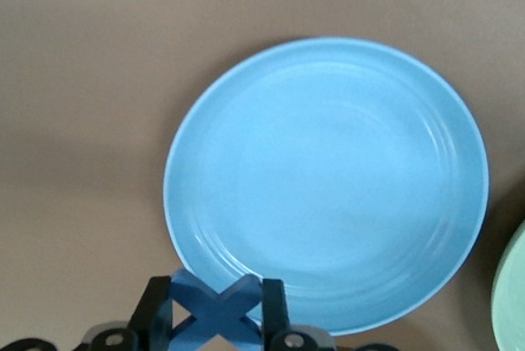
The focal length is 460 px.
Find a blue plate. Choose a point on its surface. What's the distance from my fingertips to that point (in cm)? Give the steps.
Where the fingertips would meet: pixel (215, 317), depth ≈ 16.4 cm
Blue plate: pixel (326, 171), depth ≈ 29.8 cm
Forward = object depth - fingertip depth = 29.8 - 16.4 = 13.4 cm
Right of the fingertips ≈ 6.4 cm
Down from the fingertips ≈ -4.4 cm
Total distance = √(forward² + right² + down²) = √(13.4² + 6.4² + (-4.4)²) = 15.5 cm
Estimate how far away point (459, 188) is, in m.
0.284
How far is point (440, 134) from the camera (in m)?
0.280
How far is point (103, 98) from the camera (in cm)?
29.3
